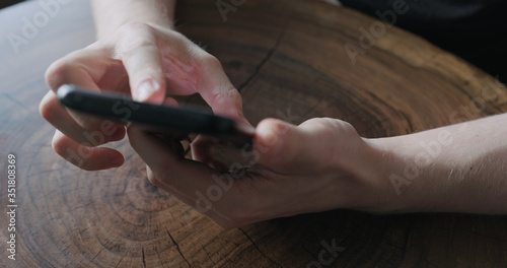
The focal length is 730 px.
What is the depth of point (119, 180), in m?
0.697
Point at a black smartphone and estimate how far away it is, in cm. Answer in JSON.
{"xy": [154, 115], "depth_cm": 49.5}
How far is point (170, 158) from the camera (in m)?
0.601
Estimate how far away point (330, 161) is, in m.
0.601
